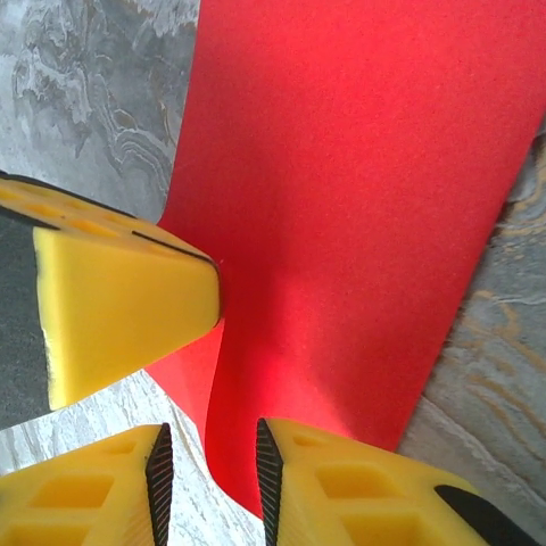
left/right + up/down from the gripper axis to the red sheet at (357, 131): The sideways and vertical offset from the gripper's axis to the red sheet is 31 mm right and 59 mm up.
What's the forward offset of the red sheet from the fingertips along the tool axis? The approach-axis offset between the TCP and the red sheet is 28 mm.
